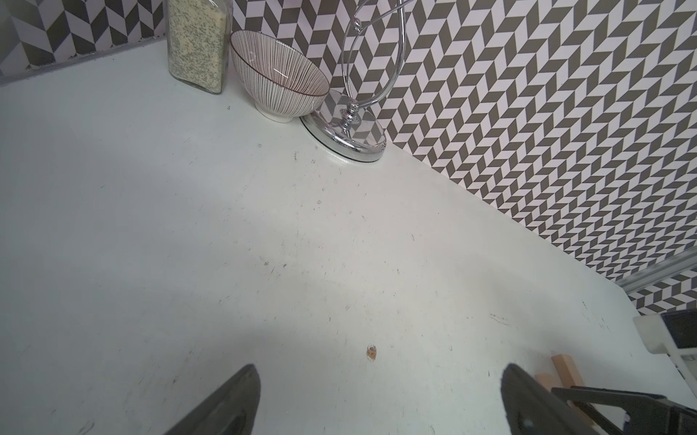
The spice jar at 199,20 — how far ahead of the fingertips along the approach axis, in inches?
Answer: Looks like 9.7 in.
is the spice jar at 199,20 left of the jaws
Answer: Yes.
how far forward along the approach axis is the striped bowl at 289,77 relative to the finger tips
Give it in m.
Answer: Estimated 0.344 m.
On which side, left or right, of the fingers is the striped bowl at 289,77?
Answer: The answer is left.
